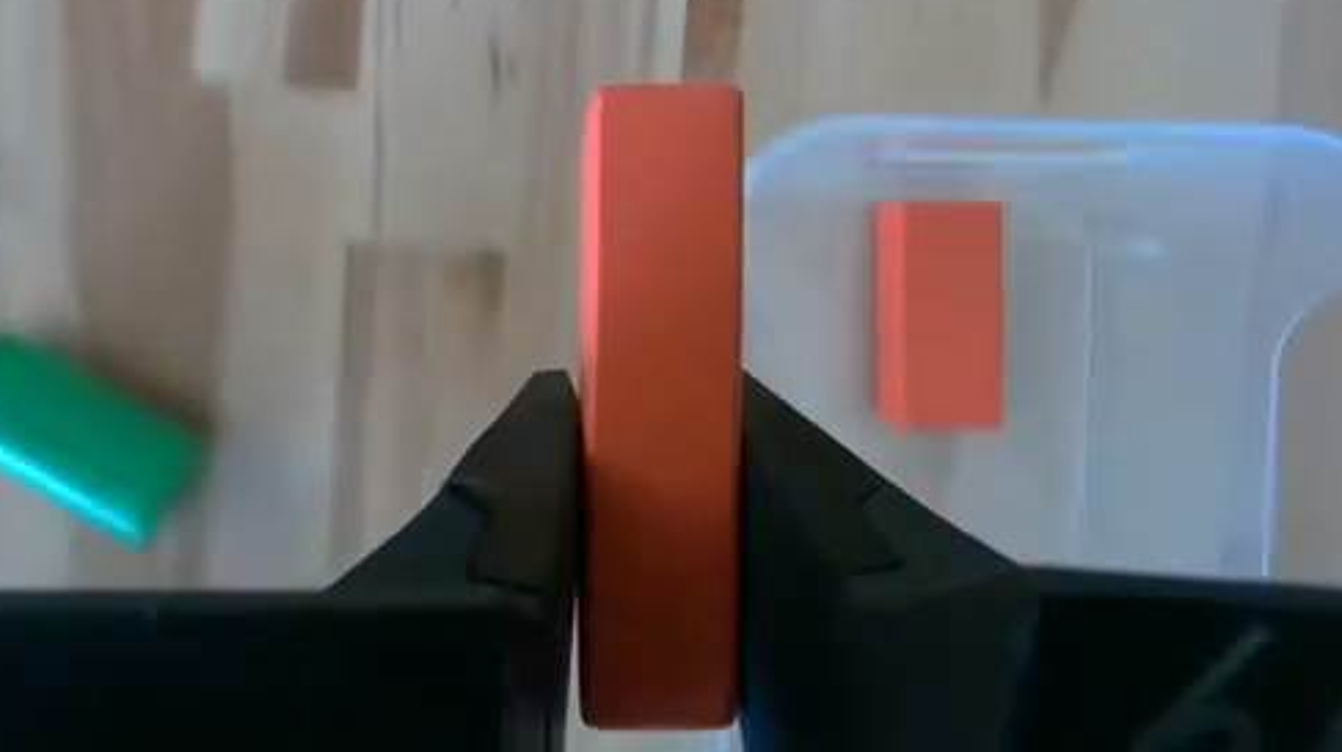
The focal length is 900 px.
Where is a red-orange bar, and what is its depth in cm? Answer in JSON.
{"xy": [657, 285], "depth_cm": 8.2}
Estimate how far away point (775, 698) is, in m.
0.071
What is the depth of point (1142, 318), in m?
0.259
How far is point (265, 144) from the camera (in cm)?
24.0
